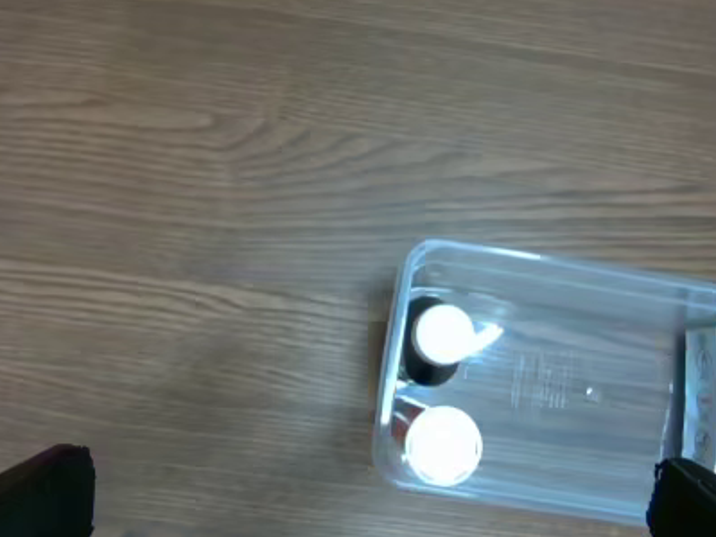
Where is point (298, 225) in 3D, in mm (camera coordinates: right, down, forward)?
(-42, -30, 412)

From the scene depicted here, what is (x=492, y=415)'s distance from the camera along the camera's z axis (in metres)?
0.398

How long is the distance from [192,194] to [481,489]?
0.925ft

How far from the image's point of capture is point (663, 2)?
1.539ft

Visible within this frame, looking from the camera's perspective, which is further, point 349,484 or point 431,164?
point 431,164

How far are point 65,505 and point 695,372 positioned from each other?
414mm

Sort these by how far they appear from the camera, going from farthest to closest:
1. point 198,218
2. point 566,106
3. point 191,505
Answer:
point 566,106 > point 198,218 > point 191,505

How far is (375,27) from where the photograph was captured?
1.459ft

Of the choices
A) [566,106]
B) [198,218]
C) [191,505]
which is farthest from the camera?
[566,106]

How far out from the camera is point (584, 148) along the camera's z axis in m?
0.441

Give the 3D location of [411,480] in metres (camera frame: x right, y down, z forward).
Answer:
(0.025, 0.098, 0.269)

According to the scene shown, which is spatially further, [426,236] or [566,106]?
[566,106]

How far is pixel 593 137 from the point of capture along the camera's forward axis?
443mm

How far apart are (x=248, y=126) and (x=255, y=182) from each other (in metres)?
0.042

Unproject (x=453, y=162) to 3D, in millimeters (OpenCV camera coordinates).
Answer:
(70, -78, 430)

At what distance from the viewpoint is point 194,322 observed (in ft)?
1.293

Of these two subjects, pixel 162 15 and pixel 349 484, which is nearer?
pixel 349 484

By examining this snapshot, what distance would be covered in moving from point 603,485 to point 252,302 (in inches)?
10.73

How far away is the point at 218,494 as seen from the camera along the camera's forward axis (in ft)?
1.232

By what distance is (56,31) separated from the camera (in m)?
0.424

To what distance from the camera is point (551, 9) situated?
1.508ft

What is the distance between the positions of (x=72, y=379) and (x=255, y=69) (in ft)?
0.822

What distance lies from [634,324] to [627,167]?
0.120 metres
